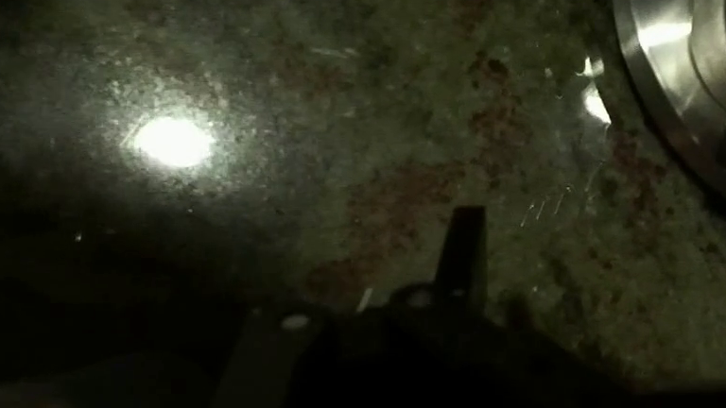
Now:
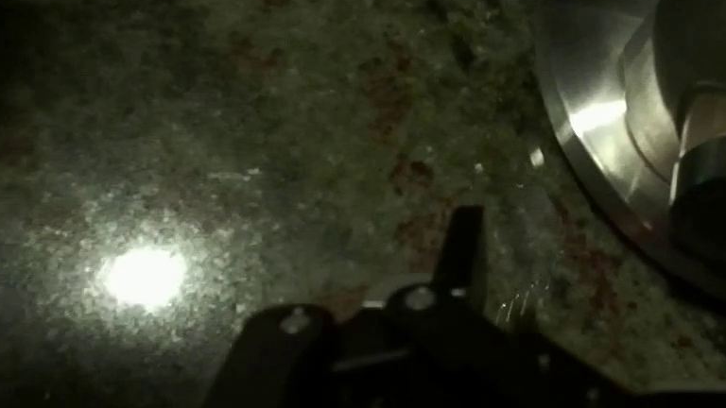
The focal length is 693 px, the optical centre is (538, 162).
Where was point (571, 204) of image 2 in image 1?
[627, 115]
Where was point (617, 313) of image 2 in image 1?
[656, 215]
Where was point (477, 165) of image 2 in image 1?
[547, 70]
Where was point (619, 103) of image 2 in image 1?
[684, 26]
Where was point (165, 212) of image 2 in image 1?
[273, 78]
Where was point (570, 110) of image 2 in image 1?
[639, 29]
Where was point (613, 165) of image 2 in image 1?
[672, 83]
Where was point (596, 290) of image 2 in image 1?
[640, 193]
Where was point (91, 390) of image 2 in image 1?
[207, 222]
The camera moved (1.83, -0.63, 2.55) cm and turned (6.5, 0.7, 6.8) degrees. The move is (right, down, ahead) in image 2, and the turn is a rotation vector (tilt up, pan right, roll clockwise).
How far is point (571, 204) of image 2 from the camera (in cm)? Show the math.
Match in image 1: (627, 115)
Lens distortion: small
Without the rotation = (627, 115) rotated by (-6.5, -0.7, -6.8) degrees = (617, 184)
Shift in x = 617 − 571 = 46 px
Pixels from centre = 617 − 538 = 79 px
Depth = (focal length × move right − pixels from centre × move ahead) ÷ shift = (693 × 1.83 − 79 × 2.55) ÷ 46 = (1268.19 − 201.45) ÷ 46 = 1066.74 ÷ 46 = 23.2 cm
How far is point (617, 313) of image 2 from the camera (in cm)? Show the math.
Match in image 1: (656, 215)
Lens distortion: small
Without the rotation = (656, 215) rotated by (-6.5, -0.7, -6.8) degrees = (659, 281)
Shift in x = 659 − 617 = 42 px
Pixels from centre = 659 − 538 = 121 px
Depth = (focal length × move right − pixels from centre × move ahead) ÷ shift = (693 × 1.83 − 121 × 2.55) ÷ 42 = (1268.19 − 308.55) ÷ 42 = 959.64 ÷ 42 = 22.8 cm
